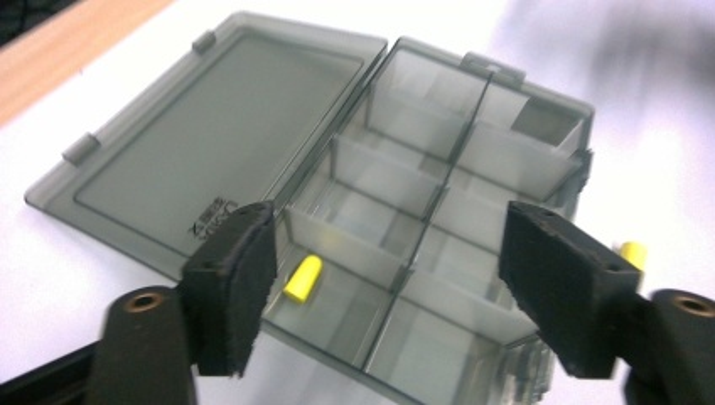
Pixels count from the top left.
What's the as-the-crow-flies distance from the point at [228, 348] to the point at [557, 205]?
A. 0.374 m
B. 0.213 m
B. 0.213 m
Give the depth of the point at [228, 348] relative to the camera.
A. 0.037 m
B. 0.068 m
B. 0.068 m
Identify whichever of the point at [557, 205] and the point at [112, 319] lies farther from the camera.
A. the point at [557, 205]
B. the point at [112, 319]
A. the point at [557, 205]
Can you tell how far the point at [466, 159] is from the camera?
A. 0.369 m
B. 0.234 m
C. 0.580 m
B. 0.234 m
